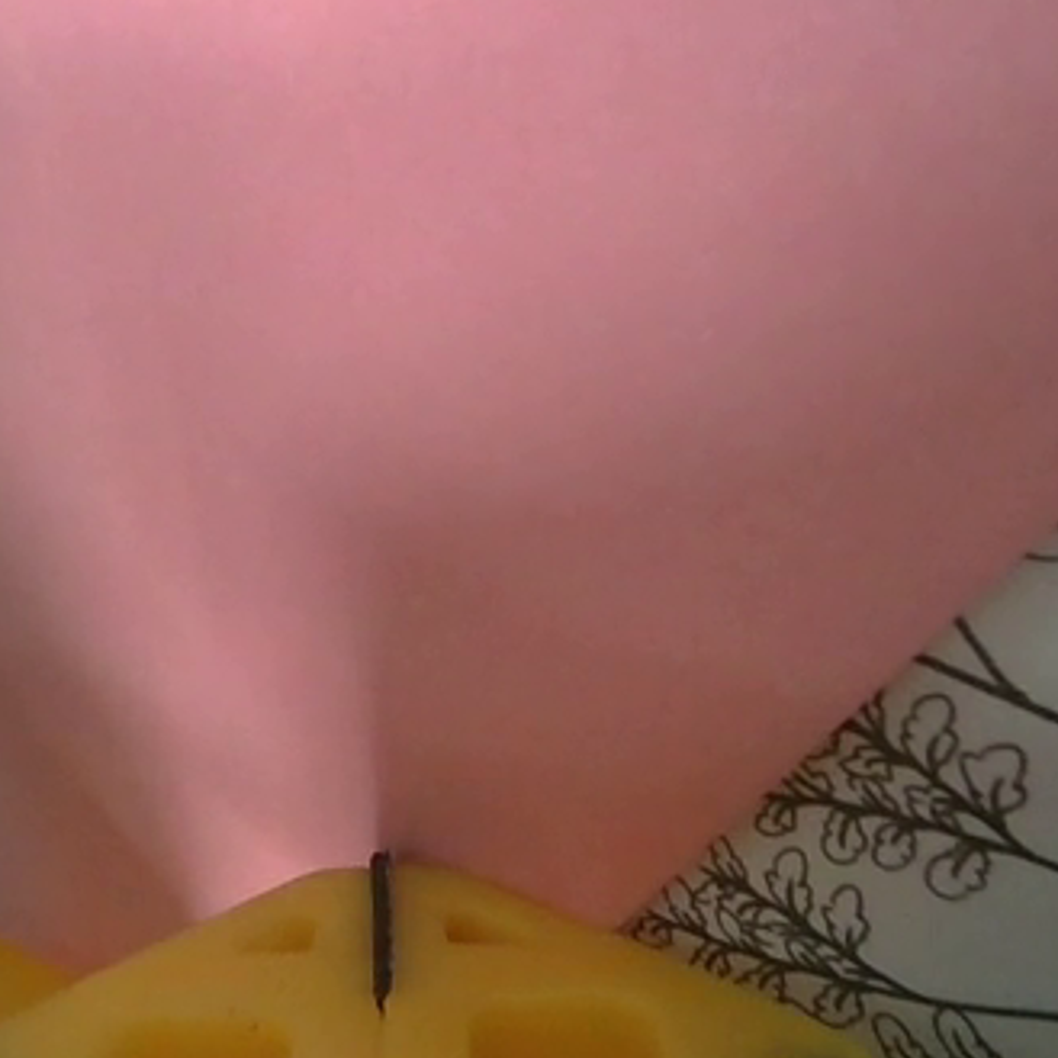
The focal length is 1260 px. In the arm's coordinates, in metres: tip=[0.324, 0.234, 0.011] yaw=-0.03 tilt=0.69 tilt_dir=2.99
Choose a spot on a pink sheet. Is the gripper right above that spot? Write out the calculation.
Pink sheet: at (503, 207)
Going straight down, the gripper lands at: (395, 915)
Offset right in the picture ≈ 0.009 m
Offset up in the picture ≈ 0.054 m
Picture right, in the arm's axes = (cos(yaw), sin(yaw)) = (cos(-0.03), sin(-0.03)) = (1.000, -0.030)
Picture up, in the arm's axes = (-sin(yaw), cos(yaw)) = (0.030, 1.000)
Move = offset right * picture right + offset up * picture up = 0.009 * (1.000, -0.030) + 0.054 * (0.030, 1.000) = (0.011, 0.054) m
Target = tip + move = (0.324, 0.234) + (0.011, 0.054) = (0.335, 0.288) m
Length of the move = sqrt(0.011^2 + 0.054^2) = 0.055 m
Lined up (within 0.02 m)? 0.055 >= 0.02, so no
